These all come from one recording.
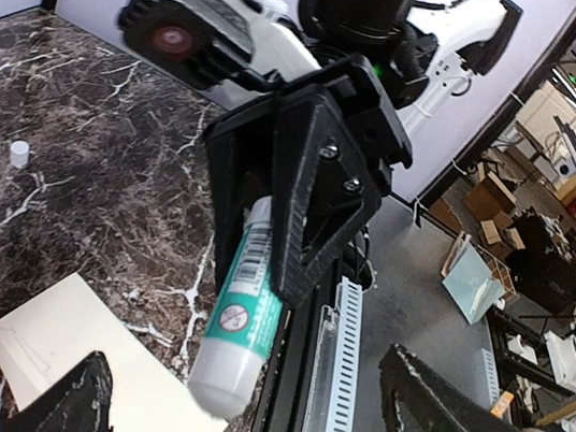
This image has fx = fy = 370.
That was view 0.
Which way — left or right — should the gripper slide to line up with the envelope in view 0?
left
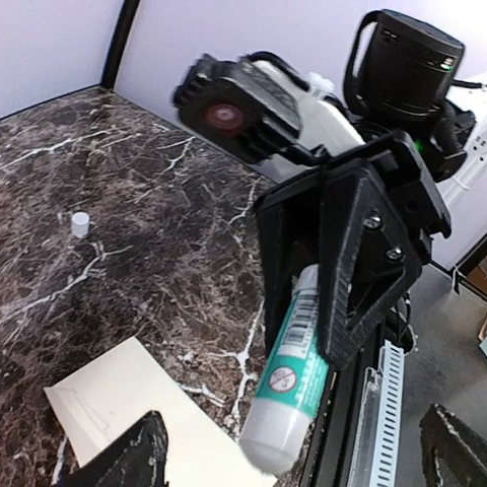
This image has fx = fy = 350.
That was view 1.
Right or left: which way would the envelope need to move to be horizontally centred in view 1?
right
